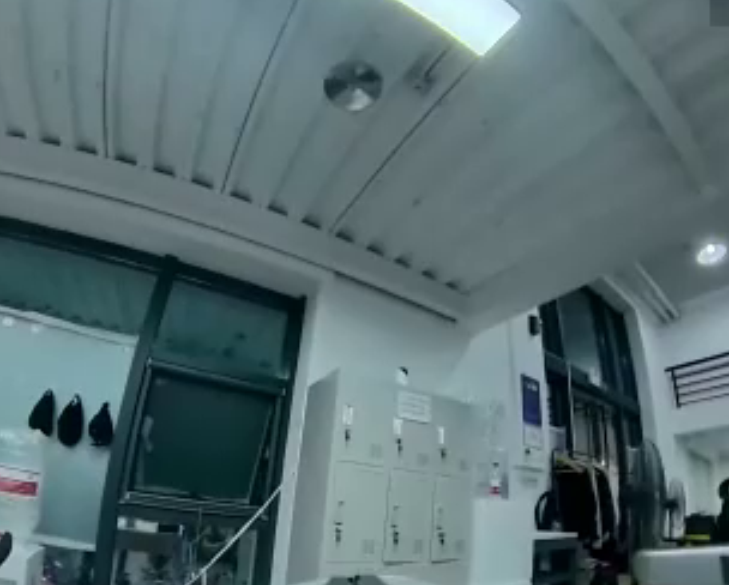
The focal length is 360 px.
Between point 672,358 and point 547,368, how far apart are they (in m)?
4.44

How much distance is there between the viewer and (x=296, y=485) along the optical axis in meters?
1.69

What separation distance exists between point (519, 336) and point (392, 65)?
2.62 m

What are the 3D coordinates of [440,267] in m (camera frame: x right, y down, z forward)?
(0.556, -0.196, 2.730)

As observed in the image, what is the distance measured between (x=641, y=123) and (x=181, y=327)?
281.6cm

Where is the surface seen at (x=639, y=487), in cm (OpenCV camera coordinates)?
(192.7, 121.3, 188.9)

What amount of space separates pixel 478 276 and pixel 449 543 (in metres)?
1.92

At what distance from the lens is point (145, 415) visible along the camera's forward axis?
1.83 meters

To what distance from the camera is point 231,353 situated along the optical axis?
231.6cm

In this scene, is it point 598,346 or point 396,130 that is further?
point 598,346

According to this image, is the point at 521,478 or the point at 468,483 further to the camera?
the point at 521,478

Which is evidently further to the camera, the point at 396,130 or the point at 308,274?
the point at 308,274

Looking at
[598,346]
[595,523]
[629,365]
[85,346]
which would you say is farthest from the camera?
[629,365]

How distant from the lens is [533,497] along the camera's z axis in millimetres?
2571

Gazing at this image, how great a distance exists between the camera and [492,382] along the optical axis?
9.373 feet

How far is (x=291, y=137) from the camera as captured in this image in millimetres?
1910

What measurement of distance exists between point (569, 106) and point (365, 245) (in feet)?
4.92

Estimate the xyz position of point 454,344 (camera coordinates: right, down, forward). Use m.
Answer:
(0.712, 0.389, 2.813)

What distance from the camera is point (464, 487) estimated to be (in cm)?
172.0

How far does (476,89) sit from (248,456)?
236.7 cm

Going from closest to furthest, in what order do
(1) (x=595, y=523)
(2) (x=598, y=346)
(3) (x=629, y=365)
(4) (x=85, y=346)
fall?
1. (4) (x=85, y=346)
2. (1) (x=595, y=523)
3. (2) (x=598, y=346)
4. (3) (x=629, y=365)

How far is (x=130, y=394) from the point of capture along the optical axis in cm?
172.8

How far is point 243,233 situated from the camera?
2208 mm
